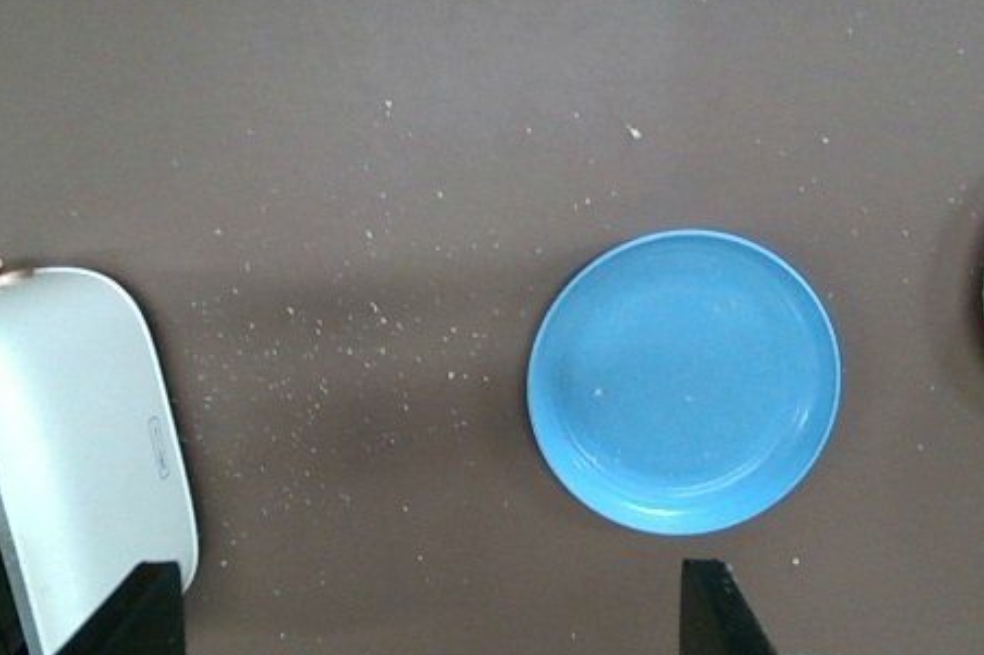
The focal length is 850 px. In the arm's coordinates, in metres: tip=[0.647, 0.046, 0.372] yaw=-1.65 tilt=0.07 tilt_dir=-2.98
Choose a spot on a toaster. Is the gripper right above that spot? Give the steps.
Toaster: pixel (5, 403)
Spot straight below the gripper: (462, 265)
Gap right in the image: about -0.206 m
Gap up in the image: about -0.031 m
Image right, in the arm's axes = (cos(yaw), sin(yaw)) = (cos(-1.65), sin(-1.65)) = (-0.079, -0.997)
Image up, in the arm's axes = (-sin(yaw), cos(yaw)) = (0.997, -0.079)
Move = gap right * image right + gap up * image up = -0.206 * (-0.079, -0.997) + (-0.031) * (0.997, -0.079) = (-0.015, 0.208) m
Goal = tip + move = (0.647, 0.046) + (-0.015, 0.208) = (0.632, 0.254) m
Distance to move = sqrt((-0.015)^2 + 0.208^2) = 0.209 m
Lined up (within 0.02 m)? 0.209 >= 0.02, so no
